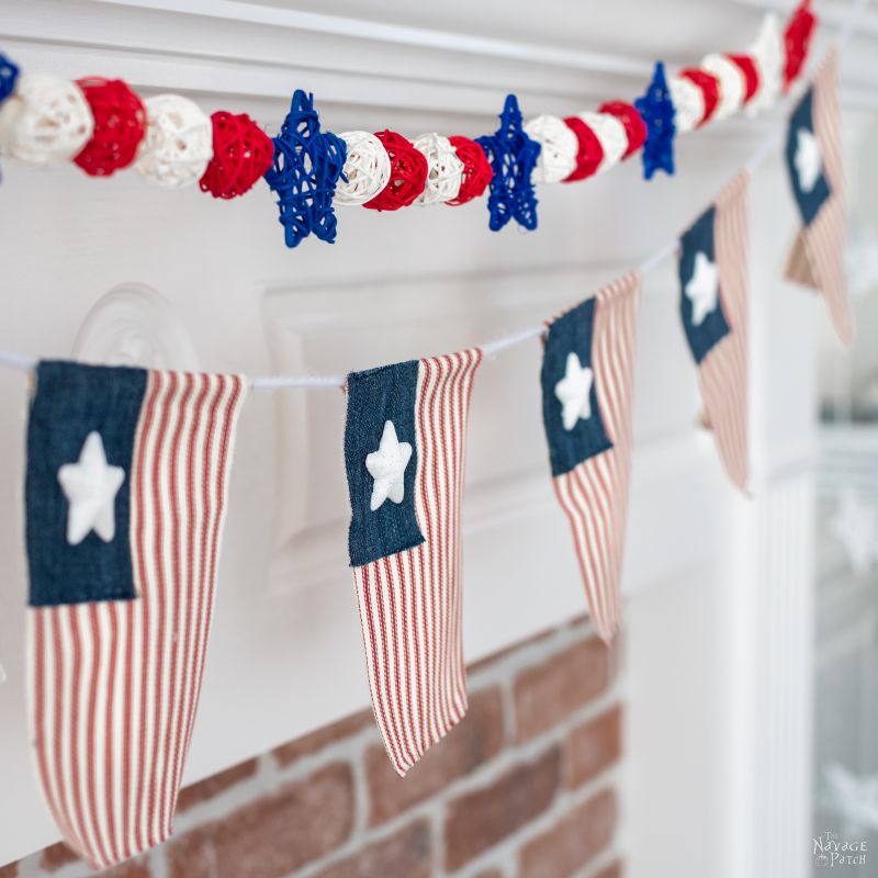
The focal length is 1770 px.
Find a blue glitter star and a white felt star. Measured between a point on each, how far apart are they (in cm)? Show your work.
Blue glitter star: at (305, 172), depth ≈ 82.3 cm
White felt star: at (90, 492), depth ≈ 77.1 cm
Gap in the image plane ≈ 17.2 cm
Depth gap = 82.3 - 77.1 = 5.2 cm
Distance = √(gap in the image plane² + depth gap²) = √(17.2² + 5.2²) = 18.0 cm
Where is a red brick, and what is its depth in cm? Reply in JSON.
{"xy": [437, 760], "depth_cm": 129.4}
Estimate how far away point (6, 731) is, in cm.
85.4
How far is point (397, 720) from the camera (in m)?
0.884
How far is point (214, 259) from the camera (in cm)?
90.5
